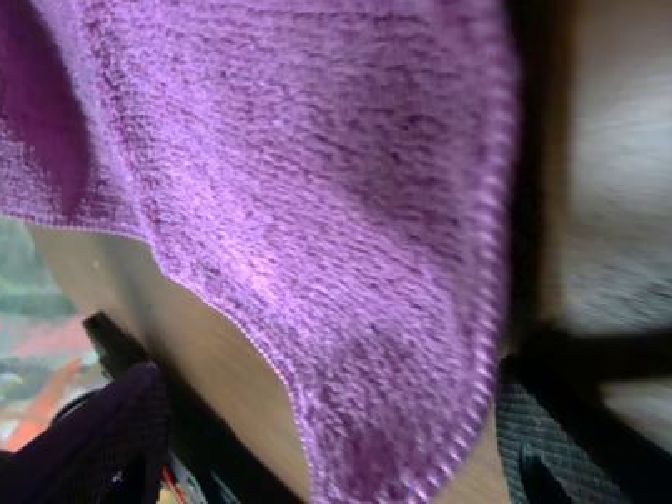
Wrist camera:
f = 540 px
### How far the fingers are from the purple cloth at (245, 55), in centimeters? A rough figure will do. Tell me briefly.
I'd put it at 7 cm.

